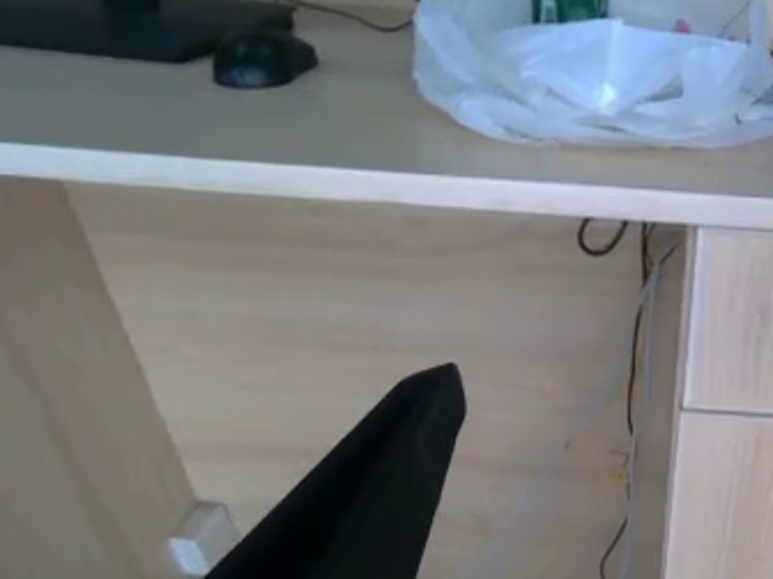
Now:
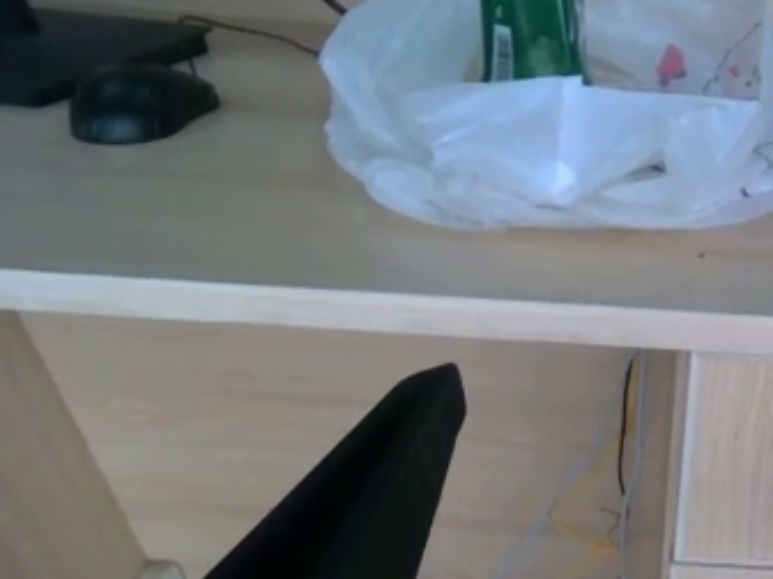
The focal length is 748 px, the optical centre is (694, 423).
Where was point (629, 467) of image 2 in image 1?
[636, 408]
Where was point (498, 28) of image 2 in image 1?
[545, 1]
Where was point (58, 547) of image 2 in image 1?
[125, 479]
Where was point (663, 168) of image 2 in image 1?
[680, 91]
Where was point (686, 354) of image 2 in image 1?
[693, 231]
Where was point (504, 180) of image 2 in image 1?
[569, 93]
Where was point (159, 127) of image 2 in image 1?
[279, 76]
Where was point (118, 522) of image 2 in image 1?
[173, 462]
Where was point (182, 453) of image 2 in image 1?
[235, 396]
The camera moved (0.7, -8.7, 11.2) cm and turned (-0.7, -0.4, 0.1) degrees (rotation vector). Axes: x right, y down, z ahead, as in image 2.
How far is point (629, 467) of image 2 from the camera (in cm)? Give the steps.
Match in image 1: (636, 408)
Lens distortion: small
Without the rotation = (636, 408) rotated by (0.7, 0.4, -0.1) degrees = (641, 399)
Disparity in y = 399 - 467 = -68 px
Pixels from centre = 399 - 423 = -24 px
Depth = (focal length × move down - pixels from centre × move ahead) / disparity = (748 × (-8.7) - (-24) × 11.2) / (-68) = (-6507.6 - (-268.8)) / (-68) = -6238.8 / (-68) = 91.7 cm
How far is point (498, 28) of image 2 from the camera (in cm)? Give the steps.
Match in image 1: (545, 1)
Lens distortion: small
Without the rotation = (545, 1) rotated by (0.7, 0.4, -0.1) degrees = (549, -10)
Disparity in x = 549 - 498 = 51 px
Pixels from centre = 549 - 694 = -145 px
Depth = (focal length × move right - pixels from centre × move ahead) / disparity = (748 × 0.7 - (-145) × 11.2) / 51 = (523.6 - (-1624)) / 51 = 2147.6 / 51 = 42.1 cm
